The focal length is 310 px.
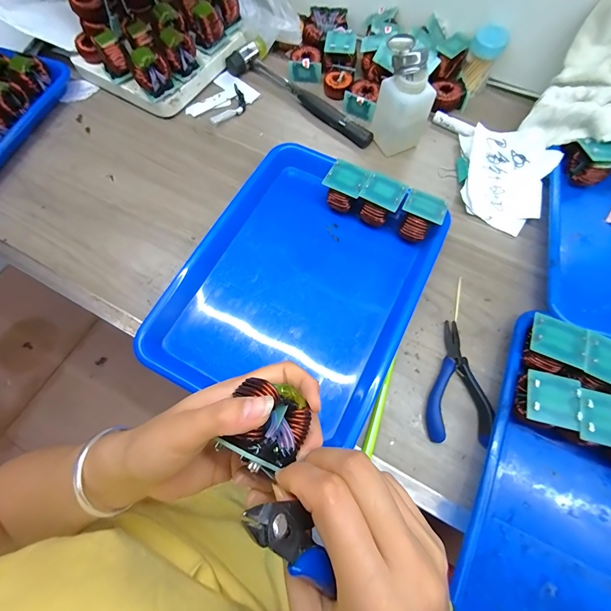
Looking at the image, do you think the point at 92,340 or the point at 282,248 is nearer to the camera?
the point at 282,248

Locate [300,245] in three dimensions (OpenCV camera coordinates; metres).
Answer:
(-0.006, -0.075, 0.391)

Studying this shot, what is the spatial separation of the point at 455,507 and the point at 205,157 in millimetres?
521

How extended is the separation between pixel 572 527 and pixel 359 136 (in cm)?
50.4

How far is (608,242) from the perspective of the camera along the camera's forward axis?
398 millimetres

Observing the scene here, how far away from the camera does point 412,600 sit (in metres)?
0.109

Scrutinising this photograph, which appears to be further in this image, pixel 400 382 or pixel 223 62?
pixel 223 62

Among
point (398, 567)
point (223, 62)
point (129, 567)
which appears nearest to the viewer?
point (398, 567)

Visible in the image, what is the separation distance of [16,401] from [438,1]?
1579mm

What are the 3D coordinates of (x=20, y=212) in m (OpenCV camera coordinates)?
(-0.383, -0.125, 0.417)

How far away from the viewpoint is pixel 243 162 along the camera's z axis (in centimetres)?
45.1

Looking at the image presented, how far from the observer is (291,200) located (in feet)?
1.349

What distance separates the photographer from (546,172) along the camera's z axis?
1.341 ft

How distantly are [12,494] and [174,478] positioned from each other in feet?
0.572

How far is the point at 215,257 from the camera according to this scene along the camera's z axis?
14.93 inches

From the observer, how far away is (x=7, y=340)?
1.146 meters

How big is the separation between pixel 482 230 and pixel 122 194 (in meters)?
0.484

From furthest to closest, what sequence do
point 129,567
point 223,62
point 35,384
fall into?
point 35,384 → point 223,62 → point 129,567

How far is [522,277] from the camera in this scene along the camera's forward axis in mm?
379

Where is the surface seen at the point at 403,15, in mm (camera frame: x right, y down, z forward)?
(151, -449, 481)

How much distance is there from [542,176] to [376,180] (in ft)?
0.754

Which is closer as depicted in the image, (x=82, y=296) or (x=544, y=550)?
(x=544, y=550)

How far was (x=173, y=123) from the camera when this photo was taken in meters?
0.475
